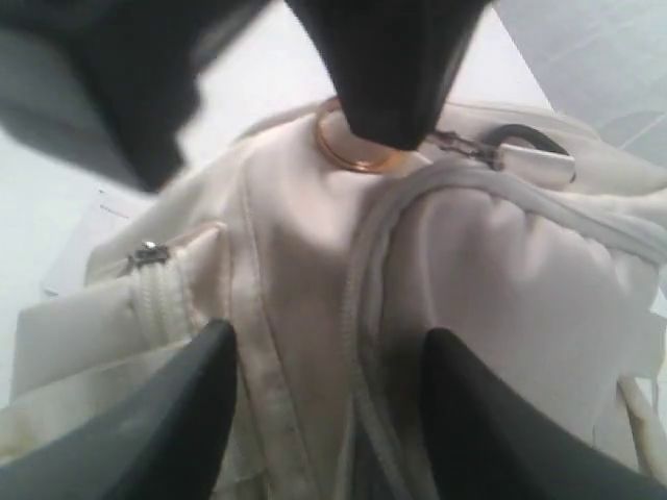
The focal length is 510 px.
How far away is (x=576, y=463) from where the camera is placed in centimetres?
7.0

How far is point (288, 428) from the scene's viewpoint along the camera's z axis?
0.430 feet

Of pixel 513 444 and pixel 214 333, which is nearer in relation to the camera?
pixel 513 444

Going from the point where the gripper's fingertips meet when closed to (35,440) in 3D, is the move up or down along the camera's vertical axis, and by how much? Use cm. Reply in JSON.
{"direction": "down", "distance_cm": 2.8}

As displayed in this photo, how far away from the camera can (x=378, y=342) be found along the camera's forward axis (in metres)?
0.120

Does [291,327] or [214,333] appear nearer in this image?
[214,333]

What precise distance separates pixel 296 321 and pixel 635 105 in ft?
2.098

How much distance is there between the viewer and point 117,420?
0.075 metres

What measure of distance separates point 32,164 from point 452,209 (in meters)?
0.269

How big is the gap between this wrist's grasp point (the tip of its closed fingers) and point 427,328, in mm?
24

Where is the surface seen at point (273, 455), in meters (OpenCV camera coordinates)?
(-0.015, 0.057, 0.129)

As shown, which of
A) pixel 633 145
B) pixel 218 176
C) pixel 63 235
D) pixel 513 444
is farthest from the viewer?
pixel 633 145

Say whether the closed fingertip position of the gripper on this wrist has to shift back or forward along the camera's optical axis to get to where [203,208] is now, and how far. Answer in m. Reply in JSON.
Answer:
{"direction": "forward", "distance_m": 0.043}

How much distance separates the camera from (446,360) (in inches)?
3.97

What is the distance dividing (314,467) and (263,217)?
0.067m

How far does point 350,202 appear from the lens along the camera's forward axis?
144 millimetres

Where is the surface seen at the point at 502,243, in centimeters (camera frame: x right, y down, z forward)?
(4.5, 0.4, 13.7)

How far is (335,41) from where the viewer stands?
10.9 cm

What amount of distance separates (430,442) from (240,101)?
34.2 centimetres

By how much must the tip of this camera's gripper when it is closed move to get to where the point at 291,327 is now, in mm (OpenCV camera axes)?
(-11, -5, 17)

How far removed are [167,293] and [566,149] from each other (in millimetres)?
175

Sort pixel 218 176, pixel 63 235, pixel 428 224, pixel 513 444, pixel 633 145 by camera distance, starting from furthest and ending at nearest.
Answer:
1. pixel 633 145
2. pixel 63 235
3. pixel 218 176
4. pixel 428 224
5. pixel 513 444

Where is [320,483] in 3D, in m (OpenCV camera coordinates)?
(-0.003, 0.063, 0.127)

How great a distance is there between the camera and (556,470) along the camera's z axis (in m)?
0.067

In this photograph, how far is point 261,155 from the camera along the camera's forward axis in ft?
0.511

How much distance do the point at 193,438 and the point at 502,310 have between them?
84mm
